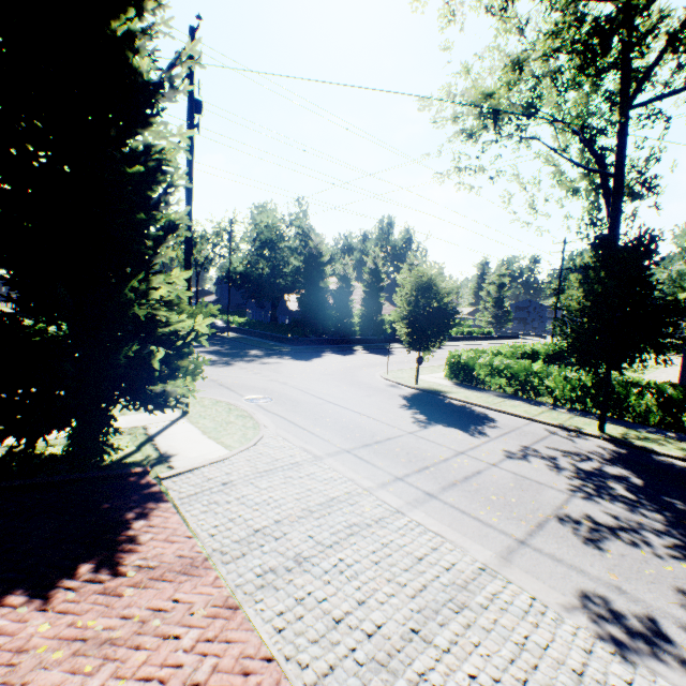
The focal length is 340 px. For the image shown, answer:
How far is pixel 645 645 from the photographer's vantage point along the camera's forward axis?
13.7ft

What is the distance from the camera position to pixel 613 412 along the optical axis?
1525cm

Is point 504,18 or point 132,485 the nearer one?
point 132,485

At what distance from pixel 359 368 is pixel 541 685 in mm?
19029

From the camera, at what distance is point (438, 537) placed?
19.4 feet

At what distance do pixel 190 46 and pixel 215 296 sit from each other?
223 ft

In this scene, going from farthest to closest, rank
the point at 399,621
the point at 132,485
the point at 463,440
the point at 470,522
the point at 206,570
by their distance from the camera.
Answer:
the point at 463,440 > the point at 132,485 > the point at 470,522 > the point at 206,570 > the point at 399,621

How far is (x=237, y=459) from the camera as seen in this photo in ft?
27.3

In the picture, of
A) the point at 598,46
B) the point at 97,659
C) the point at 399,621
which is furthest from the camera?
the point at 598,46

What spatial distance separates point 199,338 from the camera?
23.8 feet

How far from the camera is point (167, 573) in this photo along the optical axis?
471 centimetres

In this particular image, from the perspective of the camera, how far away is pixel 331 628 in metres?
4.13

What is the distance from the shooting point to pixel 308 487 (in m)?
7.28

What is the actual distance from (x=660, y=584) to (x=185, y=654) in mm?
6664

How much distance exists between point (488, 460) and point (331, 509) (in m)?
5.03

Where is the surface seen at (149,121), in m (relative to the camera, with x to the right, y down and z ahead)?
(-4.06, -4.64, 7.19)

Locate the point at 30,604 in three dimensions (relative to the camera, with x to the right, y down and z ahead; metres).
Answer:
(-3.55, 2.96, 3.89)

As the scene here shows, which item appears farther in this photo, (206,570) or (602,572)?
(602,572)

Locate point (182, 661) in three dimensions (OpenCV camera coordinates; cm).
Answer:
(-166, 330, 355)

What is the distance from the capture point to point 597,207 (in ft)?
59.4

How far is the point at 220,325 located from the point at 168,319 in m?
30.9

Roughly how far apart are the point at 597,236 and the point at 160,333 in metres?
13.6

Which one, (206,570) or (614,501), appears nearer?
(206,570)
